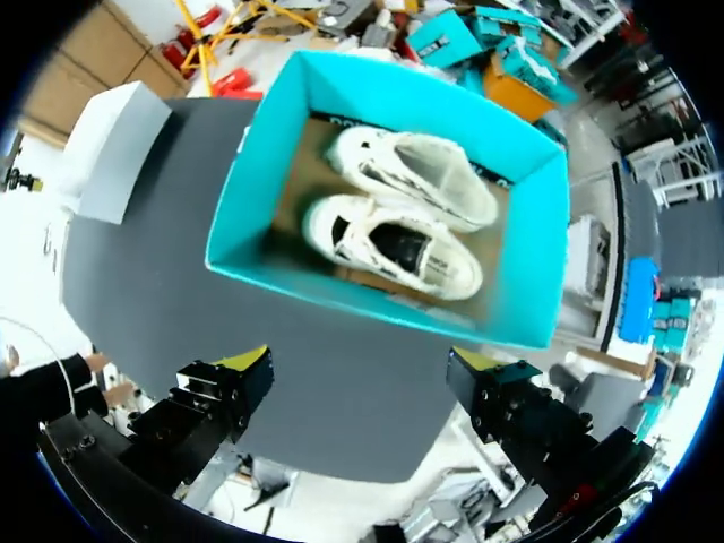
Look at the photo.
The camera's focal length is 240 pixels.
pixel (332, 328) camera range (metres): 0.354
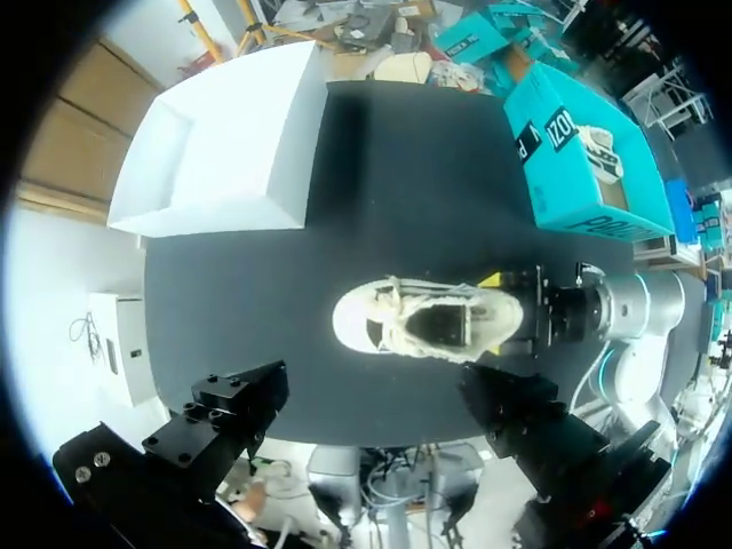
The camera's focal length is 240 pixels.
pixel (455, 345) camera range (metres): 0.266
